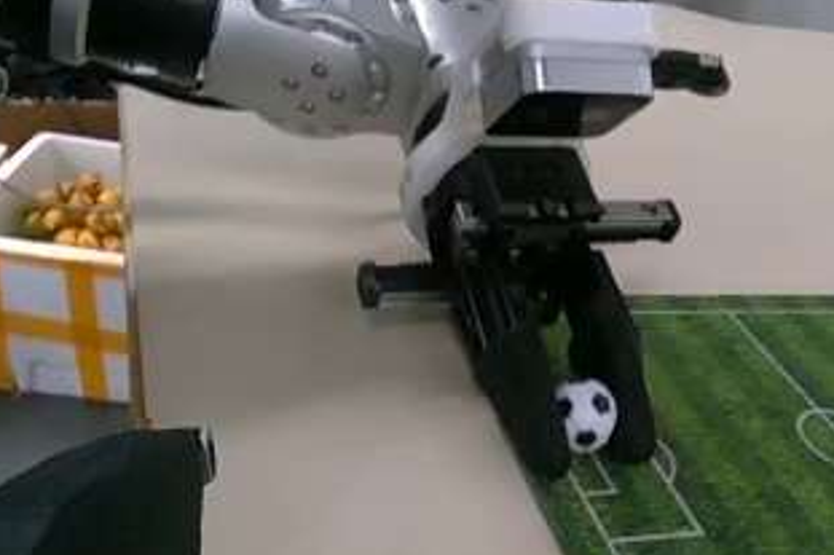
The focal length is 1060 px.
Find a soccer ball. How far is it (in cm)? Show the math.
Pixel: (585, 416)
Edge pixels: (581, 381), (598, 449)
Size in the image = sqrt((598 - 581)^2 + (449 - 381)^2) = 70 px
Physical size: about 2.1 cm
Depth = focal length * physical size / size in the image = 1060 * 2.1 / 70 = 31.8 cm
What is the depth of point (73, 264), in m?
1.355
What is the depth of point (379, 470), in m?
0.301
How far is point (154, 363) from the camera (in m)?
0.325
